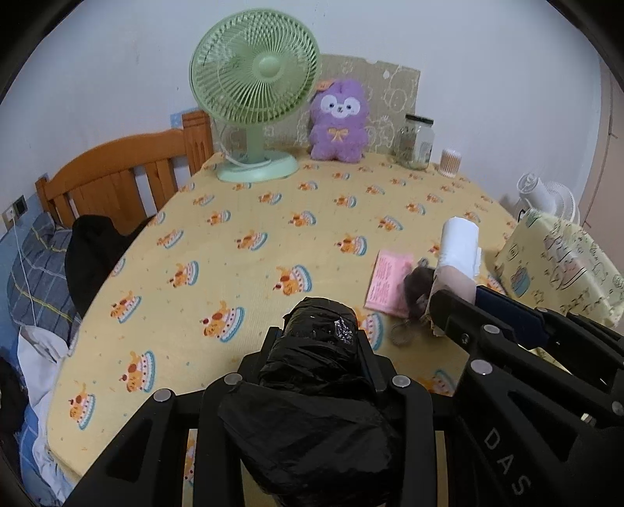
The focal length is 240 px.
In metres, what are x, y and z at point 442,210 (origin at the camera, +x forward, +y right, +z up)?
(0.361, 0.218, 0.106)

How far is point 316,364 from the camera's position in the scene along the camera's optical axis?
82 millimetres

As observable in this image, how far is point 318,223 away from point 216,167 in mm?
335

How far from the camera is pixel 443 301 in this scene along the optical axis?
10.7 centimetres

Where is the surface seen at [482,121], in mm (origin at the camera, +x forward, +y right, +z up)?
(500, 524, 471)

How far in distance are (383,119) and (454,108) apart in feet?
0.769

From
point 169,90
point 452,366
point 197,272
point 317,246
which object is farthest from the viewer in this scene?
point 169,90

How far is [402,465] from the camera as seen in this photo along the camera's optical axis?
1.64 inches

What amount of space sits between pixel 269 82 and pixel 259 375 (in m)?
0.373

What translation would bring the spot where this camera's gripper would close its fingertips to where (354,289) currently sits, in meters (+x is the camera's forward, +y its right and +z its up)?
(0.093, 0.038, 0.019)

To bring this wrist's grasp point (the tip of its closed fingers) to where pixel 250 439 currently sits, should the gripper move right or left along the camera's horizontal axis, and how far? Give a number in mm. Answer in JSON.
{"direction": "left", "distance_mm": 16}

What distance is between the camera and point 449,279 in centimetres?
11.7

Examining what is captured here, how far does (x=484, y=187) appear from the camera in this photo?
65.6 cm

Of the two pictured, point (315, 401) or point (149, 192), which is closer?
point (315, 401)

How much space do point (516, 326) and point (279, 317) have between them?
172 mm

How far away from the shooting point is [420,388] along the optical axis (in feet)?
0.224

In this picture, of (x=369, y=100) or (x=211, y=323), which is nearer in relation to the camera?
(x=211, y=323)

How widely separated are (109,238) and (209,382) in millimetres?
701

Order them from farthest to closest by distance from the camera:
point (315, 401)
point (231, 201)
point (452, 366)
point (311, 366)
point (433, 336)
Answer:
point (231, 201)
point (433, 336)
point (452, 366)
point (311, 366)
point (315, 401)

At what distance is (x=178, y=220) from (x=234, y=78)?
0.744ft

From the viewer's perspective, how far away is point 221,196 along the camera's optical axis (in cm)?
36.8

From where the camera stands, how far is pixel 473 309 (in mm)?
88

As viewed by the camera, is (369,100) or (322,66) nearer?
(322,66)

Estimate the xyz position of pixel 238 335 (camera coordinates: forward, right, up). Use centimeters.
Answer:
(18.1, -6.1, -5.0)

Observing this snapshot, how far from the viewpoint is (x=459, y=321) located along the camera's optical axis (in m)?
0.090

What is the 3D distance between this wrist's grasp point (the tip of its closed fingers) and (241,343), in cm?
7.6

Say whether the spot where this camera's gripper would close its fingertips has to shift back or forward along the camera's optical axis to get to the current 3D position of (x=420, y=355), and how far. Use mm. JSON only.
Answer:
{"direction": "forward", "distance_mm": 40}
